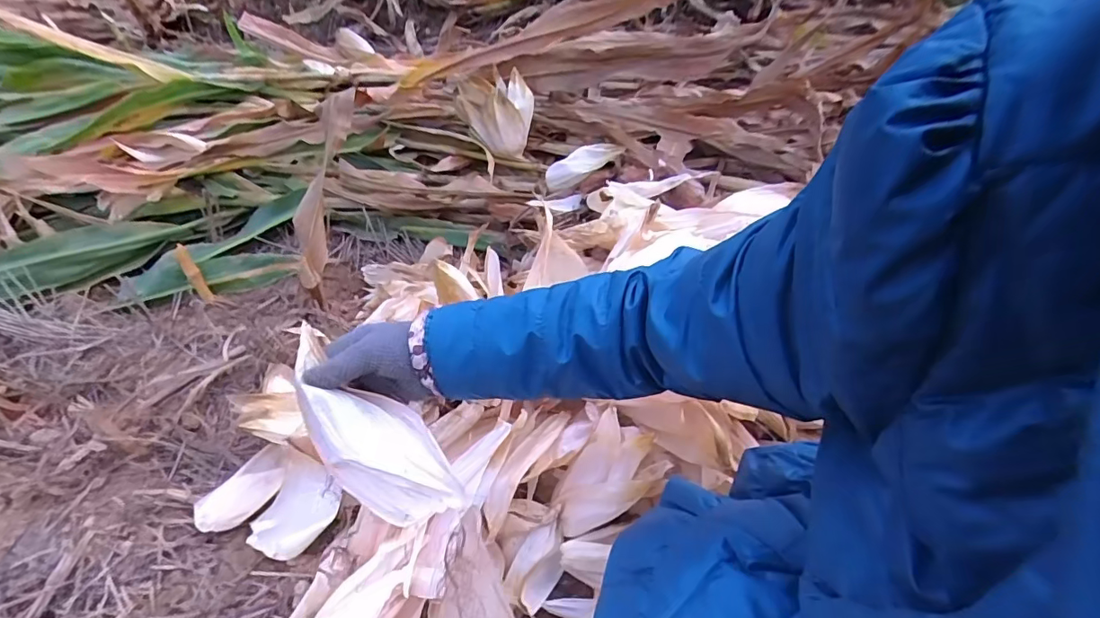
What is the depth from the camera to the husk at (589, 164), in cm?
107.7
